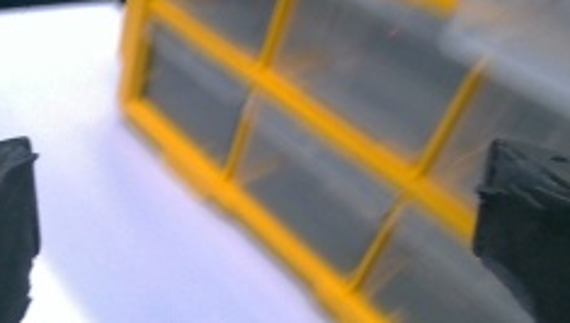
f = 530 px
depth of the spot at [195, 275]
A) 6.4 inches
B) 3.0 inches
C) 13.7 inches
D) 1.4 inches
C
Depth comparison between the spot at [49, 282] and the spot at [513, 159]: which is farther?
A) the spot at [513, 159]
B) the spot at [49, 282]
B
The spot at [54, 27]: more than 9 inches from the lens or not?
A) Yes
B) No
A
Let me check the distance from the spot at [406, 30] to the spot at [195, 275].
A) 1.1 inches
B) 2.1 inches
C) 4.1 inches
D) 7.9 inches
D
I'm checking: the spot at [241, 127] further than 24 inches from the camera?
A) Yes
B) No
B
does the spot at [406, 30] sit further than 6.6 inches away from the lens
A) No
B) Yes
B
